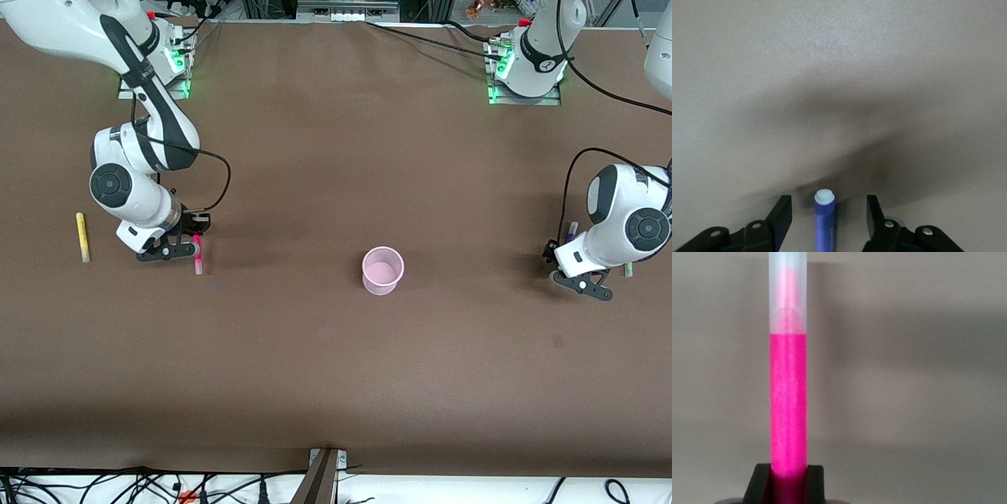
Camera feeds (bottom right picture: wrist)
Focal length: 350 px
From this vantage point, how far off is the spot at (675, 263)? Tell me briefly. The camera is 17.1 centimeters from the spot at (675, 263).
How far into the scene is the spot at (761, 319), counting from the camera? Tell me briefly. It's about 18.0 centimeters away.
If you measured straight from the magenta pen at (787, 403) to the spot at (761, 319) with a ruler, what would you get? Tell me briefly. Around 5.7 centimeters, point to point.
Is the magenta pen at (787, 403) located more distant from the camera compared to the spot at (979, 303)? no
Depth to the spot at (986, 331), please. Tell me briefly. It's roughly 17.9 centimeters from the lens.
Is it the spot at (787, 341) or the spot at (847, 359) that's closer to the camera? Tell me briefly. The spot at (787, 341), it seems.
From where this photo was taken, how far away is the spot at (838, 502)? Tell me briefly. Estimated at 15.9 centimeters.
